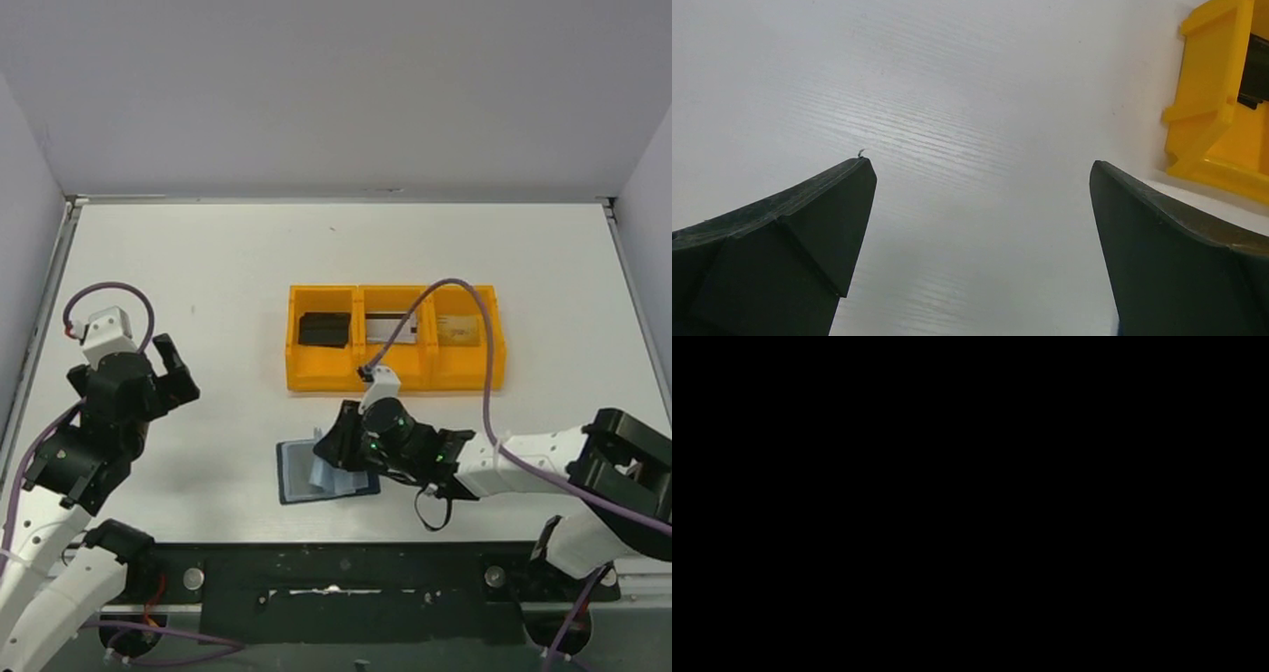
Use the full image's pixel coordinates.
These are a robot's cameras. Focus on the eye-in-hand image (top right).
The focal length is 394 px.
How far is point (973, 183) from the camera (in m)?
0.311
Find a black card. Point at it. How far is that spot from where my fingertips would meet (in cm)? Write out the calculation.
Where the fingertips would meet: at (979, 166), depth ≈ 14.9 cm
Black card: at (1257, 70), depth ≈ 37.6 cm
Ahead = object depth - fingertip depth = 37.6 - 14.9 = 22.7 cm
Right of the fingertips ≈ 26.1 cm
Down from the fingertips ≈ -6.8 cm
Distance = sqrt(ahead^2 + right^2 + down^2) = sqrt(22.7^2 + 26.1^2 + (-6.8)^2) = 35.3 cm
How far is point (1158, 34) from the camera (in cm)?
37.2
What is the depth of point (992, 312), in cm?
29.9
